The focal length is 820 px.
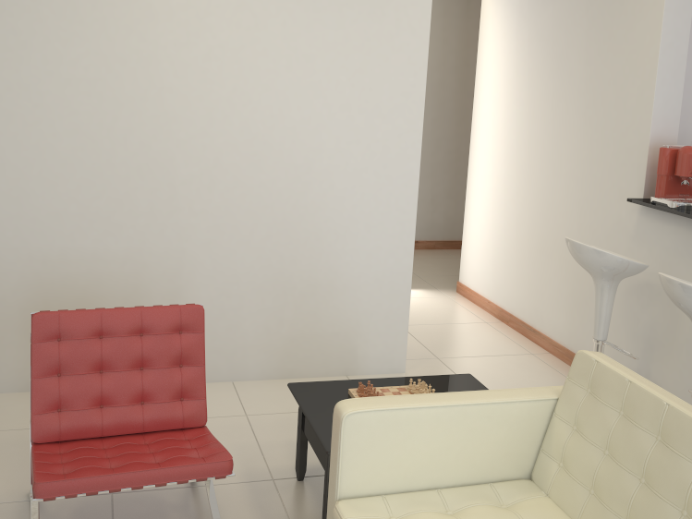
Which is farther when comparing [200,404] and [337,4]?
[337,4]

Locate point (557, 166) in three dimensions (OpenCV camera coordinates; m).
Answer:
(1.45, -0.64, 5.59)

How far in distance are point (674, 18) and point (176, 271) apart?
124 inches

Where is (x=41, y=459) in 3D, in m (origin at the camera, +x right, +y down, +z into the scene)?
(-1.12, 0.73, 3.08)

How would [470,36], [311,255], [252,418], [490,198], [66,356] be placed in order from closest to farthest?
[66,356] < [252,418] < [311,255] < [490,198] < [470,36]

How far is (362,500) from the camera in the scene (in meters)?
2.77

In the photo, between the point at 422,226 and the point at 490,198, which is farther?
the point at 422,226

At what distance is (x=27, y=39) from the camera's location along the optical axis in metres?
4.10

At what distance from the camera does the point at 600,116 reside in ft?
16.7

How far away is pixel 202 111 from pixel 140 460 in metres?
2.07

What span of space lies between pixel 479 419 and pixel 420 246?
5.98m

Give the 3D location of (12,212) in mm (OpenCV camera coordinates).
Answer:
(-1760, -246, 4287)

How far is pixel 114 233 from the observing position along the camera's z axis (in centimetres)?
447

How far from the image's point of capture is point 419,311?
257 inches

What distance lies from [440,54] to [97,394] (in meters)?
6.03

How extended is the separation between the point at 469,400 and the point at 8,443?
7.62ft

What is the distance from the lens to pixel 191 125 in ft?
14.6

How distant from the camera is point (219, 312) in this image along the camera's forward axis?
4744mm

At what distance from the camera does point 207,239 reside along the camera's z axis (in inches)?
182

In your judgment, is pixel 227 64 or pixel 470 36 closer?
pixel 227 64

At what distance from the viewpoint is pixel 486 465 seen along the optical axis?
292 cm

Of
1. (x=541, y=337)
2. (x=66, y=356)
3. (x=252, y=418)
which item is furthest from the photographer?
(x=541, y=337)

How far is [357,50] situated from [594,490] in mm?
2827
